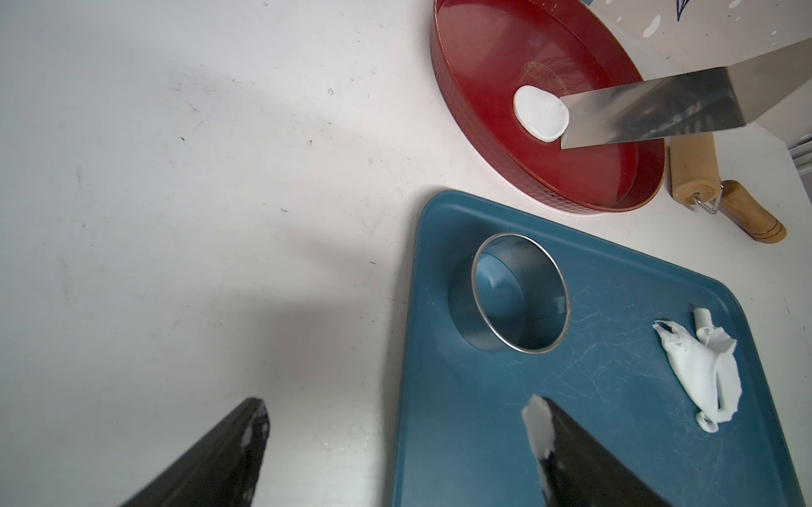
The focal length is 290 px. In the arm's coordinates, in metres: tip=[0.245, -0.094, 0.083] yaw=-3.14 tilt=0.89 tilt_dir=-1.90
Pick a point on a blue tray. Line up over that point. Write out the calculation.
Blue tray: pixel (463, 460)
Spot straight below the gripper: (351, 388)
Offset right in the image: about 0.067 m
Offset up in the image: about -0.037 m
Image right, in the arm's axes = (cos(yaw), sin(yaw)) = (cos(-3.14), sin(-3.14)) = (-1.000, -0.002)
Image up, in the arm's axes = (-sin(yaw), cos(yaw)) = (0.002, -1.000)
Move = offset right * image right + offset up * image up = 0.067 * (-1.000, -0.002) + (-0.037) * (0.002, -1.000) = (-0.067, 0.037) m
New position = tip + move = (0.245, -0.094) + (-0.067, 0.037) = (0.178, -0.057) m
Distance to move = sqrt((-0.067)^2 + 0.037^2) = 0.077 m
Lined up to begin with (within 0.02 m)? 0.077 >= 0.02, so no
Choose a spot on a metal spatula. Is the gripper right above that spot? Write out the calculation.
Metal spatula: pixel (714, 99)
Spot straight below the gripper: (351, 388)
Offset right in the image: about 0.264 m
Offset up in the image: about 0.200 m
Image right, in the arm's axes = (cos(yaw), sin(yaw)) = (cos(-3.14), sin(-3.14)) = (-1.000, -0.002)
Image up, in the arm's axes = (-sin(yaw), cos(yaw)) = (0.002, -1.000)
Move = offset right * image right + offset up * image up = 0.264 * (-1.000, -0.002) + 0.200 * (0.002, -1.000) = (-0.264, -0.201) m
New position = tip + move = (0.245, -0.094) + (-0.264, -0.201) = (-0.019, -0.295) m
Distance to move = sqrt((-0.264)^2 + (-0.201)^2) = 0.332 m
Lined up (within 0.02 m)? 0.332 >= 0.02, so no
